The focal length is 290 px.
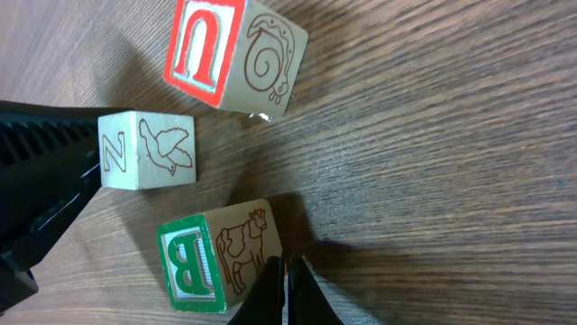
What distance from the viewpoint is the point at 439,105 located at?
0.247 ft

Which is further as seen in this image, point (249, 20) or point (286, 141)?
point (286, 141)

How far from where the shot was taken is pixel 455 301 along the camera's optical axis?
75 mm

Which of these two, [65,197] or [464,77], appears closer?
[464,77]

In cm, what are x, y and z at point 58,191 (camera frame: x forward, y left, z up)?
(11.9, 9.3, -1.2)

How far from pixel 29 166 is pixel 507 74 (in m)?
0.154

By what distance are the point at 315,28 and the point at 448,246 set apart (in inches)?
2.98

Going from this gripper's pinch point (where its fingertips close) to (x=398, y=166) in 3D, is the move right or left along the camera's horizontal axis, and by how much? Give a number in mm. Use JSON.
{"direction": "right", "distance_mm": 32}

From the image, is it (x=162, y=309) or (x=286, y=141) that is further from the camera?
(x=162, y=309)

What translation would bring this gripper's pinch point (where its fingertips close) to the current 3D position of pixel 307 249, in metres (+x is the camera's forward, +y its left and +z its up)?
(0.006, -0.008, 0.005)

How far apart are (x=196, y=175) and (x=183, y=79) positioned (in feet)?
0.184

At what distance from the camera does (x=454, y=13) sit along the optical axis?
7.2 cm

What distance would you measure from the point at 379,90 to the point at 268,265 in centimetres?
5.9

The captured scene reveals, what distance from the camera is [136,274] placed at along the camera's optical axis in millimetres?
173

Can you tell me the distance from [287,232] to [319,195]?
2.0cm

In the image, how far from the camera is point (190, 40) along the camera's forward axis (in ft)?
0.281

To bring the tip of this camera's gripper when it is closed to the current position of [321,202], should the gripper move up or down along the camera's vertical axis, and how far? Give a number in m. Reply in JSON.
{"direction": "up", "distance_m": 0.021}

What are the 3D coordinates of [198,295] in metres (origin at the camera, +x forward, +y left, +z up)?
(0.090, 0.027, -0.041)

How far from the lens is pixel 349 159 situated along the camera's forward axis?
0.091 metres

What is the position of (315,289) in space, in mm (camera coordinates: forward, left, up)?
(70, -7, -30)

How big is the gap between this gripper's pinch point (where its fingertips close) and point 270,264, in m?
0.013

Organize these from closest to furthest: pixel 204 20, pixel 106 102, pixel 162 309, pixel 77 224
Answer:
1. pixel 204 20
2. pixel 162 309
3. pixel 106 102
4. pixel 77 224

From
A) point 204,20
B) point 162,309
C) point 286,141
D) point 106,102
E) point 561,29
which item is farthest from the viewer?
point 106,102

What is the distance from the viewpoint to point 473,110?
7.1cm

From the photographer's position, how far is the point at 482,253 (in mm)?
71

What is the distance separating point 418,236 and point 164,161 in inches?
3.80

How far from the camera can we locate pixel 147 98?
15.6cm
